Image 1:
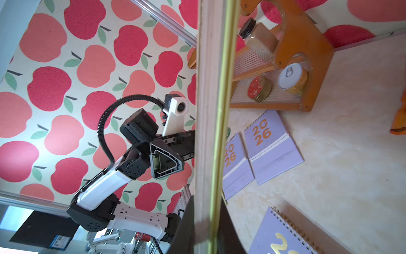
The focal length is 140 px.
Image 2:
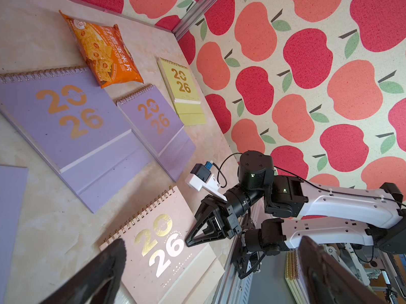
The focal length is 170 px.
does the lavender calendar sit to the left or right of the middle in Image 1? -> Right
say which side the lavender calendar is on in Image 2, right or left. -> Left
